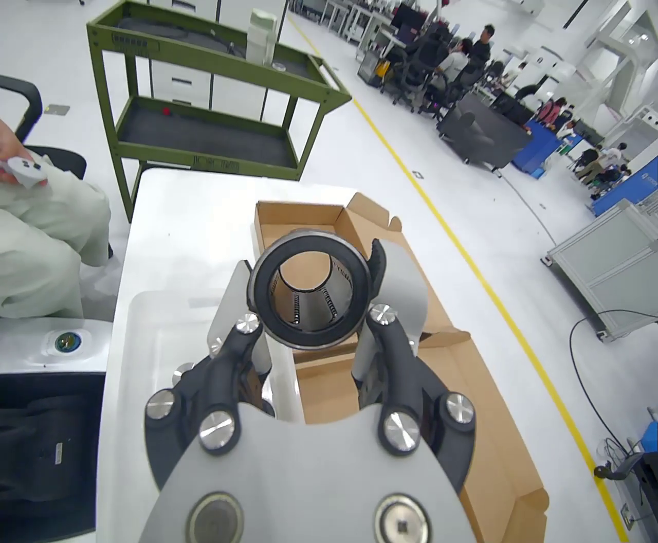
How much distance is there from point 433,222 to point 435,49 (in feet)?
10.43

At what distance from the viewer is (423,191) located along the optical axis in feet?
7.61

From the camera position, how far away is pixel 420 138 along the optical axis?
325.0 cm

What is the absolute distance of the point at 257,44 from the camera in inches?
28.95

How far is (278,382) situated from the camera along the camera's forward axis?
14.60 inches

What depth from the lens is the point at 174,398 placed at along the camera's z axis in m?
0.07

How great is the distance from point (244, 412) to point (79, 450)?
0.78 m

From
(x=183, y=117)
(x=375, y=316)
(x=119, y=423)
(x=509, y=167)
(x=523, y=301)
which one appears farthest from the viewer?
(x=509, y=167)

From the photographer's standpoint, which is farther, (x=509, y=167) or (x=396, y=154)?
(x=509, y=167)

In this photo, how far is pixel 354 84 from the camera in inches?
141.19

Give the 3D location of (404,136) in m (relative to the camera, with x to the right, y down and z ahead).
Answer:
(1.023, -1.554, 3.027)

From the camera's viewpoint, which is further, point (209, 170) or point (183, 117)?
point (183, 117)

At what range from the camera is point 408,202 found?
2064 millimetres

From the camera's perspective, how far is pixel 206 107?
5.346 feet

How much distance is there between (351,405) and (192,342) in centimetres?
28.3

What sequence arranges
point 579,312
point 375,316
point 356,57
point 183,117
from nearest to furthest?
1. point 375,316
2. point 183,117
3. point 579,312
4. point 356,57

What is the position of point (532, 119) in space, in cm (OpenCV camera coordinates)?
(326.5, -219.4, 356.4)

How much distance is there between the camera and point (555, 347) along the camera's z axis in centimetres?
169.7

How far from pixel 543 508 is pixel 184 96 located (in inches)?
90.74

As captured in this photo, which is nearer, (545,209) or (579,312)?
(579,312)

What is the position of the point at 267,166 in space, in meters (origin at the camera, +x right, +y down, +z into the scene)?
(-0.211, -0.362, 0.946)

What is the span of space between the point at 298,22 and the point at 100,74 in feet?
19.13

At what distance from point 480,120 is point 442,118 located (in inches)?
24.14
